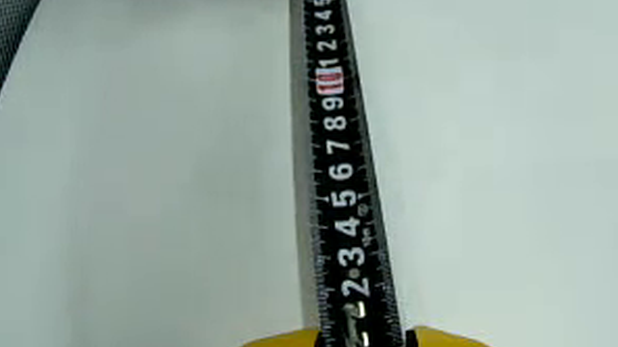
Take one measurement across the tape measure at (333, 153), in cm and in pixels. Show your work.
Physical size ≈ 2.3 cm
Edge pixels: (304, 158), (370, 147)
Apparent size = sqrt((370 - 304)^2 + (158 - 147)^2) = 67 px
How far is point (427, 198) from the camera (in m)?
0.164
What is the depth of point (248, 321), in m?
0.138
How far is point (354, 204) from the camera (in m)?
0.137
